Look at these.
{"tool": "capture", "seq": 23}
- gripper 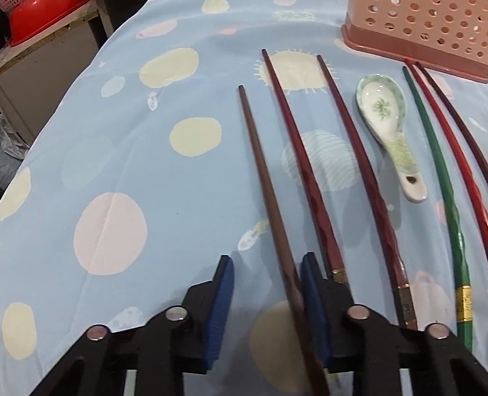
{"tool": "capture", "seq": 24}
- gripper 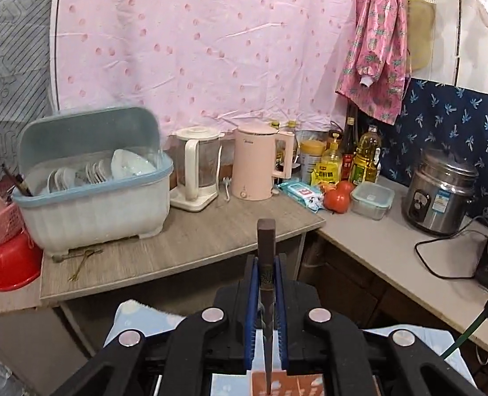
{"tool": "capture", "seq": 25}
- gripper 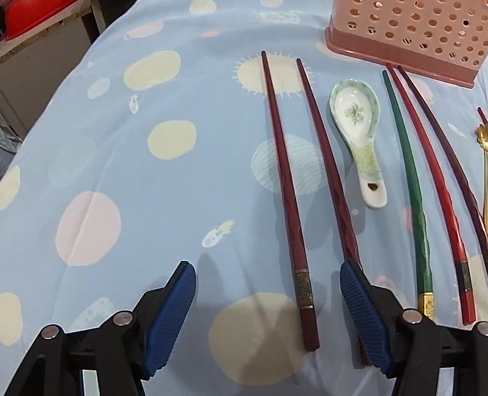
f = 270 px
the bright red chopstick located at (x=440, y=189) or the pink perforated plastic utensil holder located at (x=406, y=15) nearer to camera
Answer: the bright red chopstick
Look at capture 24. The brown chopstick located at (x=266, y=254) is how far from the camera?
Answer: roughly 11.6 centimetres
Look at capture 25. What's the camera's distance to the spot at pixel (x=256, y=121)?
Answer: roughly 18.6 centimetres
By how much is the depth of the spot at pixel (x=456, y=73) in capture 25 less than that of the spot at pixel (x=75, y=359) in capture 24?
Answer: 40.0 centimetres
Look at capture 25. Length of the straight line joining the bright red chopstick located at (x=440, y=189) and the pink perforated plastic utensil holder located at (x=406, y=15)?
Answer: roughly 16.6 centimetres
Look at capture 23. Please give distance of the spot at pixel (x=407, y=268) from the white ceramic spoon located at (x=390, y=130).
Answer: roughly 9.2 centimetres
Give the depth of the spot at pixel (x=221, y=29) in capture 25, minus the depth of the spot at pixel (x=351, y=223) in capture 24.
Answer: -60.5 centimetres
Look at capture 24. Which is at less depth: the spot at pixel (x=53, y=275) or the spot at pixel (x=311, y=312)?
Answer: the spot at pixel (x=311, y=312)
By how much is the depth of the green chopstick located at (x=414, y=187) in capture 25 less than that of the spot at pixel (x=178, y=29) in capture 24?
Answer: 54.5 centimetres
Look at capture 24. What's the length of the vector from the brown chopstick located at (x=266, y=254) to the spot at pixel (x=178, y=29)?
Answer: roughly 81.7 centimetres
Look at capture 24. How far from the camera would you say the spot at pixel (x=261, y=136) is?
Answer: roughly 82.6 centimetres
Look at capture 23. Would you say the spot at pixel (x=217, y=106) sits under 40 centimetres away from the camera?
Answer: yes
